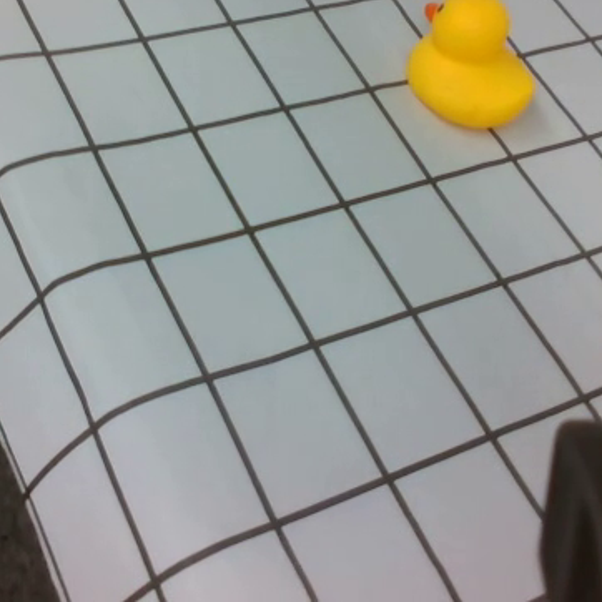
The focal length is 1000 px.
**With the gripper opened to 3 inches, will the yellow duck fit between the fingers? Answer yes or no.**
Yes

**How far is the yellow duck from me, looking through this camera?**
15.5 inches

